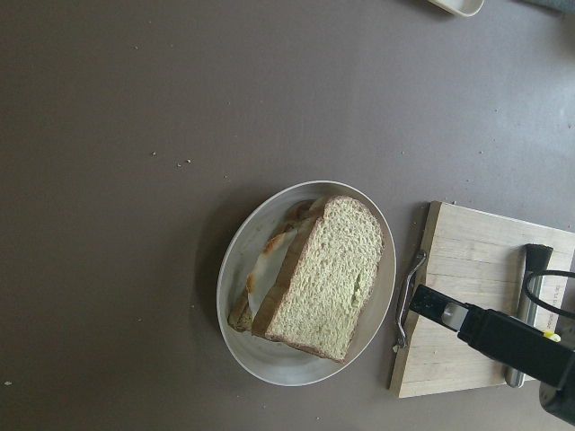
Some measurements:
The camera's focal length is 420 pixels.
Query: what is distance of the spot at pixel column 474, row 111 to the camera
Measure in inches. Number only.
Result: 20.1
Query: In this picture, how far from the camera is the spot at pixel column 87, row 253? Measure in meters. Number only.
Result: 0.316
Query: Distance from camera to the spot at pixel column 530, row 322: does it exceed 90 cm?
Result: no
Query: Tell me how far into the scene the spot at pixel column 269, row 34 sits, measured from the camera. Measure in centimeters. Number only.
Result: 36.3
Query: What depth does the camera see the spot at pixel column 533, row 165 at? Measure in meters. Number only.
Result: 0.589
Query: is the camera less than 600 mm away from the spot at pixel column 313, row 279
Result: yes
